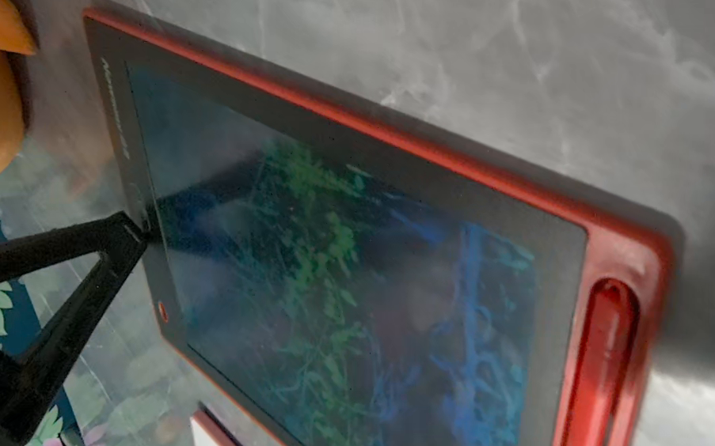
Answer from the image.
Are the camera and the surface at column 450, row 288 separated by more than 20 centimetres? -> No.
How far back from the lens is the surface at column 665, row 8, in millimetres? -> ~74 millimetres.
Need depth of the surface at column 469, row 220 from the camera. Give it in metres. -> ~0.114 metres.
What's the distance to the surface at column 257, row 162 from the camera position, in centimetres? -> ~16.6 centimetres.
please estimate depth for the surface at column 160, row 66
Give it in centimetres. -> ~18.8 centimetres.
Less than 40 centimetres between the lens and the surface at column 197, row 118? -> Yes.
